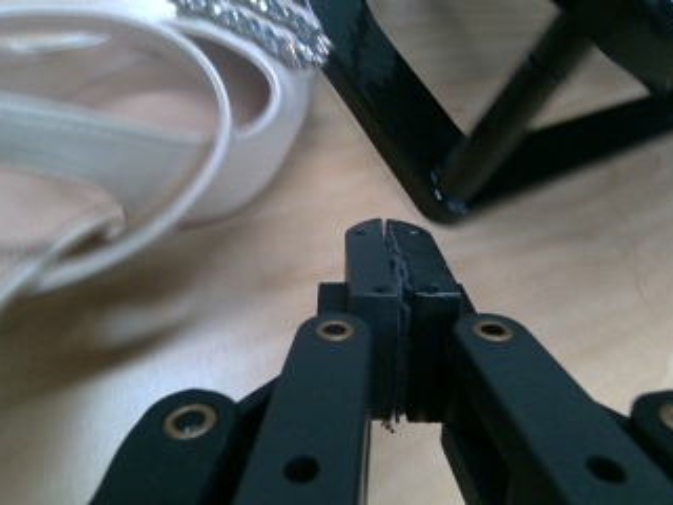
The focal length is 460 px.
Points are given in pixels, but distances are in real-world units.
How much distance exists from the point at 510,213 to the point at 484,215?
14mm

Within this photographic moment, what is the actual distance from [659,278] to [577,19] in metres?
0.153

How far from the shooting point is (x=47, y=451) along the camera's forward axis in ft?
0.393

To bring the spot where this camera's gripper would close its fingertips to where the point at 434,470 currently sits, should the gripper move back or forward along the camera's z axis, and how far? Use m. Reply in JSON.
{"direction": "forward", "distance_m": 0.033}

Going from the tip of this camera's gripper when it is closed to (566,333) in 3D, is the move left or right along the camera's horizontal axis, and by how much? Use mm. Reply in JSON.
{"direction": "right", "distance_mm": 84}

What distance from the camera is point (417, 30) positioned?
0.886 feet

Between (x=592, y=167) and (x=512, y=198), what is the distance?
6.9 centimetres

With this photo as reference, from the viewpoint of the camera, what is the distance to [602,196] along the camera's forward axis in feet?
0.783

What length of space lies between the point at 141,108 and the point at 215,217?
0.059m

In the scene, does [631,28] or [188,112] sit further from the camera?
[188,112]

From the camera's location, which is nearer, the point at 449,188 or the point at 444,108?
the point at 449,188

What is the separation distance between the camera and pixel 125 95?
0.184m

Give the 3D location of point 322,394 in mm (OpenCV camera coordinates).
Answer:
(-2, 19, 60)

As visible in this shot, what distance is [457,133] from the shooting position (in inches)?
8.32

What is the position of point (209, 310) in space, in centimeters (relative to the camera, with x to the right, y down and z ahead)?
(-4.2, 1.9, 15.1)

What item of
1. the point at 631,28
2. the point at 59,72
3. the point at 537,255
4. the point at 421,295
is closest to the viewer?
the point at 421,295

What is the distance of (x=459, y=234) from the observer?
197 millimetres

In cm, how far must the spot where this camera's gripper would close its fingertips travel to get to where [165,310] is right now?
7.6

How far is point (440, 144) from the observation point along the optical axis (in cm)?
20.5

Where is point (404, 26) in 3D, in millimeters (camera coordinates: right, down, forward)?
(41, -134, 269)

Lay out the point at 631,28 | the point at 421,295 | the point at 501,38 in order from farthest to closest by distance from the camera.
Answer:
the point at 501,38 → the point at 631,28 → the point at 421,295

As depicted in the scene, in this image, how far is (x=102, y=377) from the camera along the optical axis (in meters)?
0.132

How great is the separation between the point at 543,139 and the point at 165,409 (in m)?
0.227

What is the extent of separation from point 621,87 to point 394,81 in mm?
186

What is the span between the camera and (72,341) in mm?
135

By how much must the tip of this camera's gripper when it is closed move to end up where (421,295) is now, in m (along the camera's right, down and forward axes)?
(0.004, 0.005, -0.033)

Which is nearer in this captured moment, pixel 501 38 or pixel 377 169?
pixel 377 169
